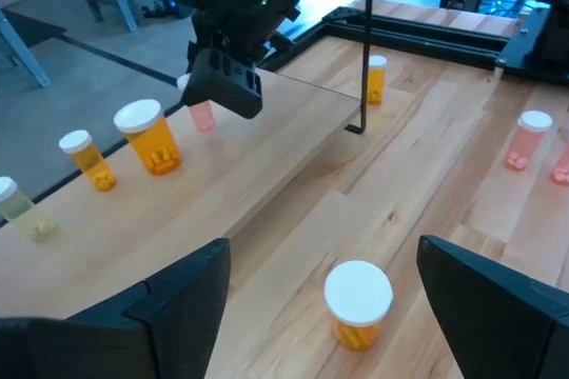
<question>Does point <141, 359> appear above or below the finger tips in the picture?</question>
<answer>below</answer>
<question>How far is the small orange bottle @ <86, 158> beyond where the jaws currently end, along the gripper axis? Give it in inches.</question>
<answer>9</answer>
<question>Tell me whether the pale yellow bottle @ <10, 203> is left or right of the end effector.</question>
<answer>left</answer>
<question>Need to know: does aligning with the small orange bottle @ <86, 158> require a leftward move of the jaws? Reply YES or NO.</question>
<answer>YES</answer>
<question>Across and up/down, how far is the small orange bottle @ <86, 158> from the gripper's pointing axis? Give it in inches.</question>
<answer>left: 8, then down: 1</answer>
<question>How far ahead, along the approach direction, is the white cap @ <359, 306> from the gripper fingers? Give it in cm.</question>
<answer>9</answer>
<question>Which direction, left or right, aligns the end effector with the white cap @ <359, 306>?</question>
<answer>right</answer>
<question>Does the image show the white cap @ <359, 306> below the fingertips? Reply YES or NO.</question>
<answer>YES</answer>
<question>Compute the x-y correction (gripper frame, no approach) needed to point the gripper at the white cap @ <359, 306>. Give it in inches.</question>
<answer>right: 1, then down: 4</answer>
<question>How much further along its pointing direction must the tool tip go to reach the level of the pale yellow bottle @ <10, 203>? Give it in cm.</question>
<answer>17</answer>
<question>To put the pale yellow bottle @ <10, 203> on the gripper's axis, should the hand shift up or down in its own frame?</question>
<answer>down</answer>
